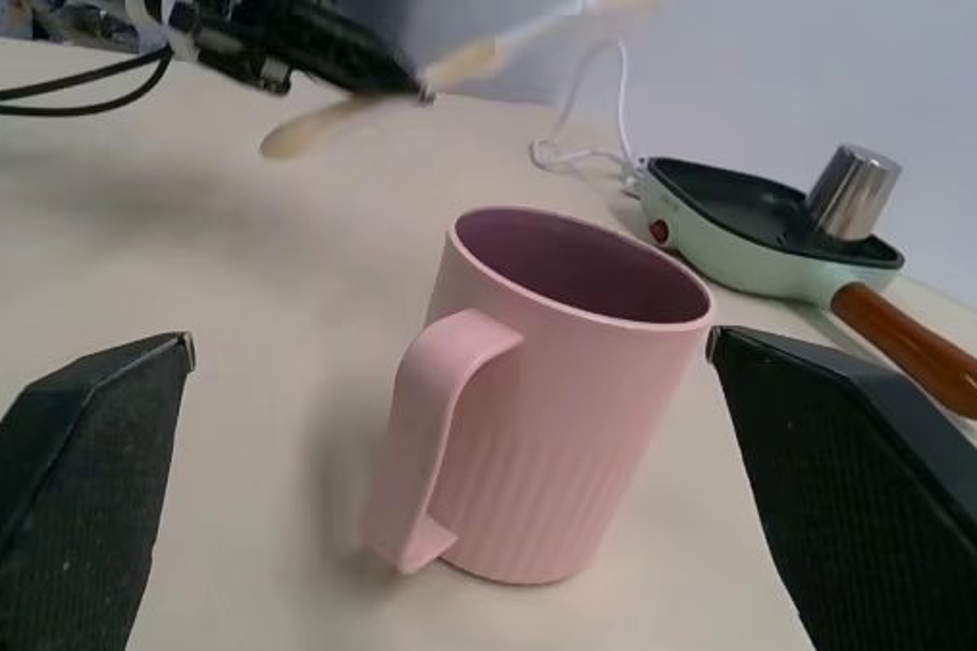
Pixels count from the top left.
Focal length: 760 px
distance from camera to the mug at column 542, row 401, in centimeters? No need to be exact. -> 20 centimeters
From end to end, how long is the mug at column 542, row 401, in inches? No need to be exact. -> 5 inches
